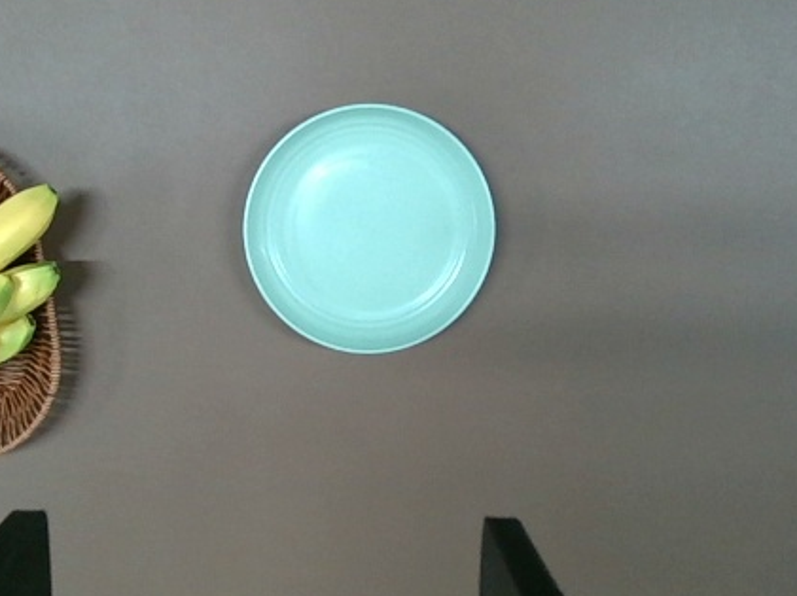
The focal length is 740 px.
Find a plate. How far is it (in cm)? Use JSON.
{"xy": [368, 227], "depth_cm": 60.1}
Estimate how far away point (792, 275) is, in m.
0.596
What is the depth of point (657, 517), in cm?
64.0
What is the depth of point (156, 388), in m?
0.640
